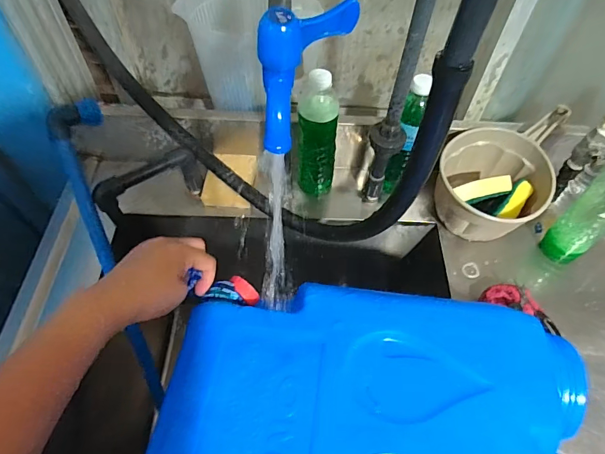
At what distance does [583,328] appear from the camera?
0.566 m

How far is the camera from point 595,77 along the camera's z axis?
0.674m

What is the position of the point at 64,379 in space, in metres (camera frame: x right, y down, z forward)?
(-0.188, 0.122, 0.323)

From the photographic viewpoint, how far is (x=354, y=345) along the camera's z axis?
1.229 feet

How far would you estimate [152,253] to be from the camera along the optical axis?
1.246ft

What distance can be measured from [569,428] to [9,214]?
94.0 centimetres

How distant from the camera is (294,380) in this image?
0.345 meters

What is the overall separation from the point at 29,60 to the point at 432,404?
2.403ft

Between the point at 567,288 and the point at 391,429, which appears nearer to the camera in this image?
the point at 391,429

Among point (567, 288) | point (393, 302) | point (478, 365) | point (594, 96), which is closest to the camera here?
point (478, 365)

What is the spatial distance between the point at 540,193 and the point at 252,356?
50.6 cm

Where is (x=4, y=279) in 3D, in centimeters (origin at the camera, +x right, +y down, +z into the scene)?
(-56.4, 10.2, 79.0)

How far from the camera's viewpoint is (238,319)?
0.390m

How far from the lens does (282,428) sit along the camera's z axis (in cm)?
32.0

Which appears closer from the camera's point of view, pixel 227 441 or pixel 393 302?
pixel 227 441

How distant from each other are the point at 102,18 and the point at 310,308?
1.971 ft

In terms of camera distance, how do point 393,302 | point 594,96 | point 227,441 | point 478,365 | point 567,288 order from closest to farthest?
1. point 227,441
2. point 478,365
3. point 393,302
4. point 567,288
5. point 594,96

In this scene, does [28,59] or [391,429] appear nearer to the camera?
[391,429]

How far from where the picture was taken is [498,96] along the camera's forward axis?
701 mm

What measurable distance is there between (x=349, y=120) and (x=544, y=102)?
0.366 m

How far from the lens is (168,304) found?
1.264 feet

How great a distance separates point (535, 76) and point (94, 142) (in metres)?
0.767

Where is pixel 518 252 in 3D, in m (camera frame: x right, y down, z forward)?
(0.362, 0.044, 0.643)
